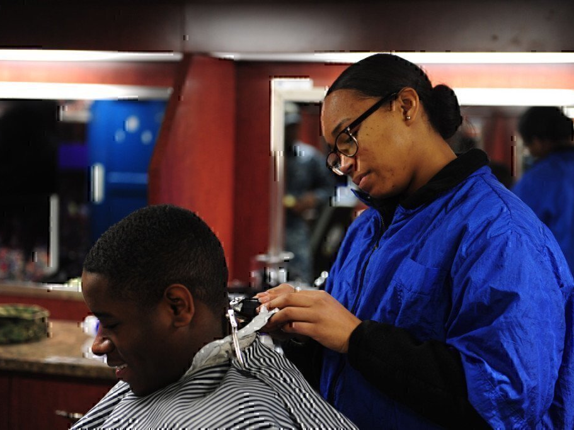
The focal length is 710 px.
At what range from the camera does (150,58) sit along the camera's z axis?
12.3 feet

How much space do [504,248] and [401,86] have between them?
46 cm

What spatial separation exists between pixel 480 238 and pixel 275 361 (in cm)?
51

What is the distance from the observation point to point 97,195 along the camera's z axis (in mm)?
5193

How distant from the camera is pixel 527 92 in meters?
3.42

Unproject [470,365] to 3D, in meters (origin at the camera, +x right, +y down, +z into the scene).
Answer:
(0.35, 0.28, 1.33)

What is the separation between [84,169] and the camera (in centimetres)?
540

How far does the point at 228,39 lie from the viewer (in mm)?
3341

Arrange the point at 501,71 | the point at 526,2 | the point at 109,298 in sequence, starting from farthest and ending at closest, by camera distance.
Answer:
the point at 501,71 → the point at 526,2 → the point at 109,298

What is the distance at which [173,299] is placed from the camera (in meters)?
1.40

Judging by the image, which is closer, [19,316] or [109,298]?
[109,298]

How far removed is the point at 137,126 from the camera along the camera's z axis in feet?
15.9

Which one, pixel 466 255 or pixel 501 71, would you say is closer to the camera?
pixel 466 255

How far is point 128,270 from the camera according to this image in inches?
54.2

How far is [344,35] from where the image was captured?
3143 mm

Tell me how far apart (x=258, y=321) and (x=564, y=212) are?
2294mm

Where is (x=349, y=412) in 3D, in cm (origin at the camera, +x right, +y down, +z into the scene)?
(14, 44, 159)

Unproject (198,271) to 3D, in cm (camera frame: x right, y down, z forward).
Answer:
(-18, 11, 143)

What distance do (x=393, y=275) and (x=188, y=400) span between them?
509 mm

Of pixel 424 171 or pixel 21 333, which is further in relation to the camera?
pixel 21 333

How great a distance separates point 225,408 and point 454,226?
59cm

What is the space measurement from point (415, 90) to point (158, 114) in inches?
127

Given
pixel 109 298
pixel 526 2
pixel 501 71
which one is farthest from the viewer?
pixel 501 71
